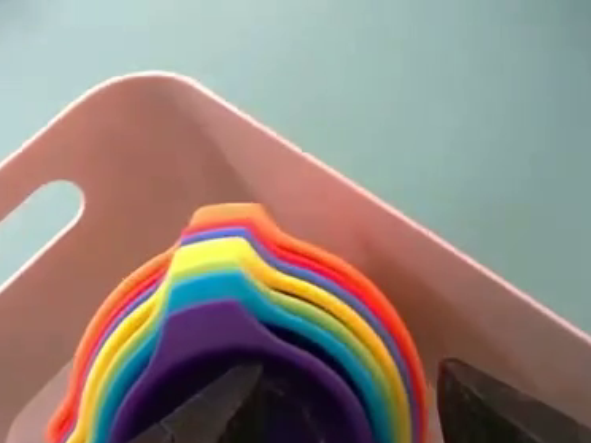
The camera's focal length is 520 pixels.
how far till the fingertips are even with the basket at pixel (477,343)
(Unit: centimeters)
~2.7 cm.
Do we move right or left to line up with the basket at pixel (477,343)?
Right.
